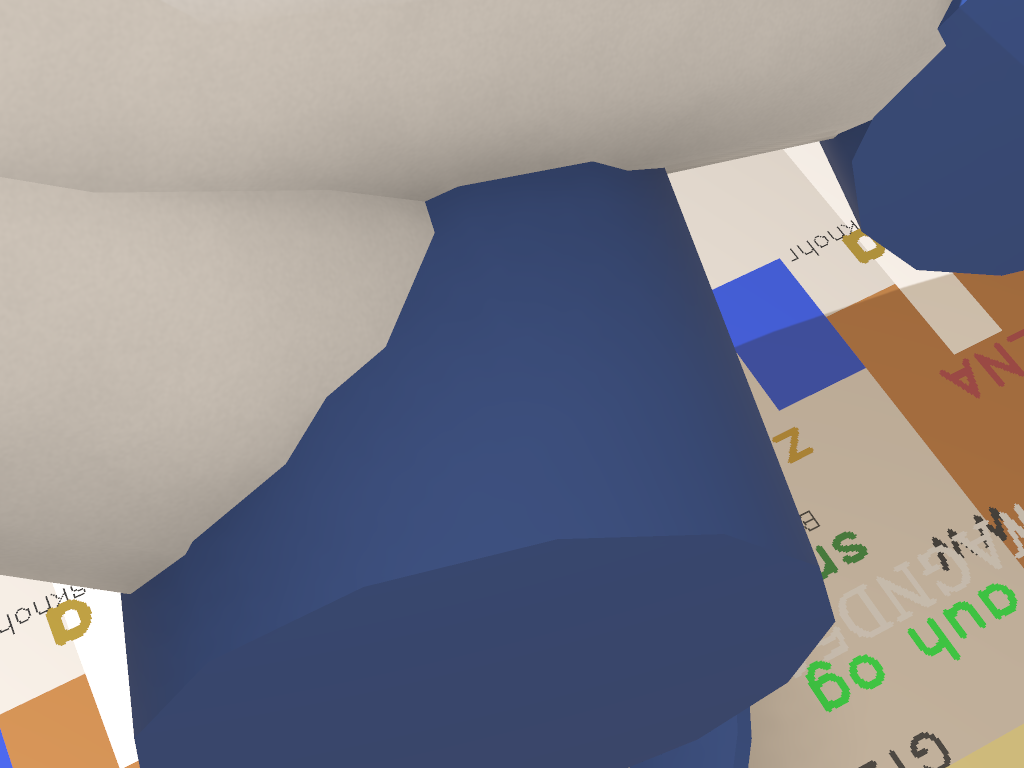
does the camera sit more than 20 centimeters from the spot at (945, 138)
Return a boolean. true
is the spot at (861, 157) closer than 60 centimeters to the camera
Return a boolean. true
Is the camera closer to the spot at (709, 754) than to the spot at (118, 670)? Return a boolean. true
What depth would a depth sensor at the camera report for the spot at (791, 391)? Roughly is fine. Approximately 47 centimeters.
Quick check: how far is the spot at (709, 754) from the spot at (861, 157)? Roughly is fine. Just about 18 centimeters.
